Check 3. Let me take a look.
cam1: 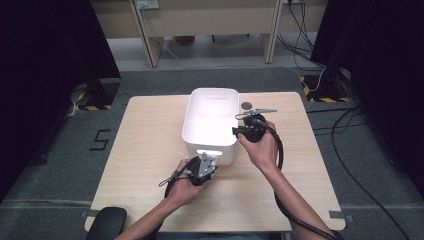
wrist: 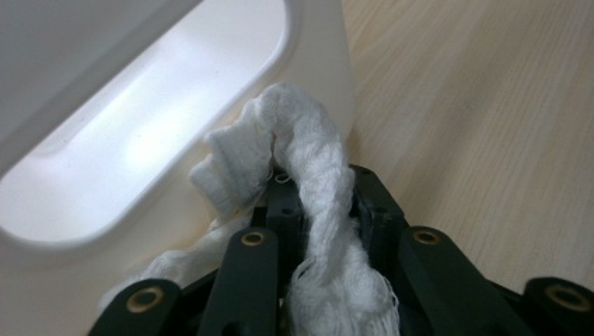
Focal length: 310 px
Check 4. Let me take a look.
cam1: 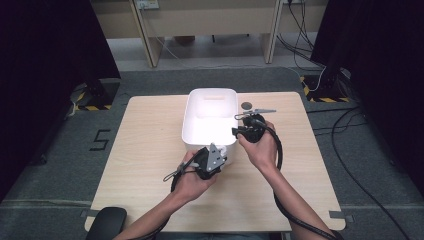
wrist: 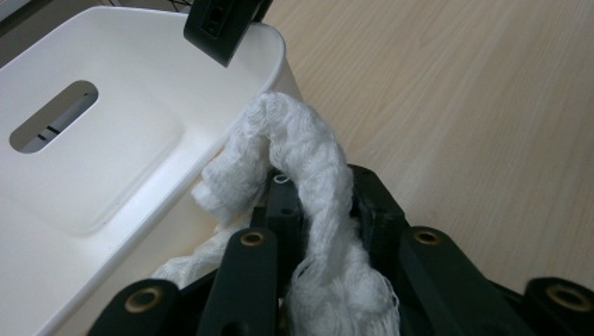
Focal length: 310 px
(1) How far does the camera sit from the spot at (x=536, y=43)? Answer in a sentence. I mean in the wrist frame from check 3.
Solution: Looking through the camera, the spot at (x=536, y=43) is about 6.7 in away.
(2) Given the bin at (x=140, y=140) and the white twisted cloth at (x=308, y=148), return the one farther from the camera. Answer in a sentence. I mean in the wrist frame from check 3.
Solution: For the bin at (x=140, y=140) versus the white twisted cloth at (x=308, y=148), the deeper object is the bin.
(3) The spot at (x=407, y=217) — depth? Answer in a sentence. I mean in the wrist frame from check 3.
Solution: The spot at (x=407, y=217) has a depth from the camera of 5.7 in.
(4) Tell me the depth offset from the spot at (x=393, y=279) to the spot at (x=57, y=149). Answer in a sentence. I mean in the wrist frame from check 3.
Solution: The distance from the camera to the spot at (x=57, y=149) exceeds that to the spot at (x=393, y=279) by 7.1 in.
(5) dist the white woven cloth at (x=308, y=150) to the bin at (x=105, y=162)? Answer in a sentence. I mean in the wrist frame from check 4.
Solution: The straight-line distance between the white woven cloth at (x=308, y=150) and the bin at (x=105, y=162) is 11.1 in.
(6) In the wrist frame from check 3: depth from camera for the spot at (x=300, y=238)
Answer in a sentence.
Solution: From the lens, the spot at (x=300, y=238) is about 3.2 in away.
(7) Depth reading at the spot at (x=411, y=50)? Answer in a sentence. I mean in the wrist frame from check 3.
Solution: Along the camera's viewing axis, the spot at (x=411, y=50) is 7.7 in out.
